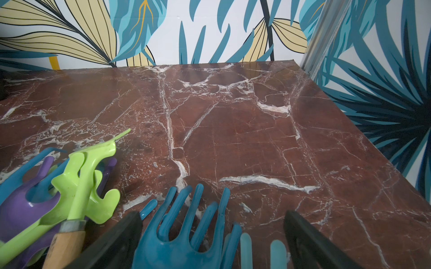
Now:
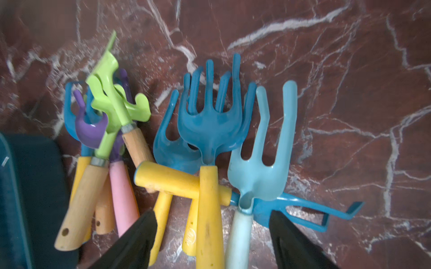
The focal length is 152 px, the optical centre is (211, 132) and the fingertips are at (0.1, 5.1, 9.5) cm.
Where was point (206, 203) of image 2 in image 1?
out of view
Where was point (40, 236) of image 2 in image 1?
out of view
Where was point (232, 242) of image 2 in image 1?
out of view
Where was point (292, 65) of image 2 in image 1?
[277, 220]
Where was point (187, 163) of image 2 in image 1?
out of view
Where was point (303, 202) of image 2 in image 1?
out of view
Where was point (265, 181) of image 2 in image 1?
out of view
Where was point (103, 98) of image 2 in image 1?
[72, 177]
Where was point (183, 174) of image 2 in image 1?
out of view
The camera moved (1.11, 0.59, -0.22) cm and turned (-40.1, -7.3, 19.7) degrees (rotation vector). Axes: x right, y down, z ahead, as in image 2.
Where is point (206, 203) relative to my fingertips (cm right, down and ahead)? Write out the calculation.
Match in image 1: out of view, so can't triangulate
Depth by eye ≈ 13.4 cm
Right of the camera ≈ -0.4 cm
Down from the camera ≈ 5.9 cm
From the fingertips = (right, down, depth) - fingertips = (-0.4, 5.9, 13.4) - (0.1, 5.1, 9.5) = (-0.5, 0.8, 3.9) cm
If I closed now, would that point be between the fingertips? no
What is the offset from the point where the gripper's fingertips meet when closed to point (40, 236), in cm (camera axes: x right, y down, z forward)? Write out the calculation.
Match in image 1: out of view, so can't triangulate
Depth by eye ≈ 19.5 cm
Right of the camera ≈ -22.0 cm
Down from the camera ≈ 12.6 cm
From the fingertips = (right, down, depth) - fingertips = (-22.0, 12.6, 19.5) - (0.1, 5.1, 9.5) = (-22.1, 7.5, 10.0) cm
If I closed now, would that point be between the fingertips? no
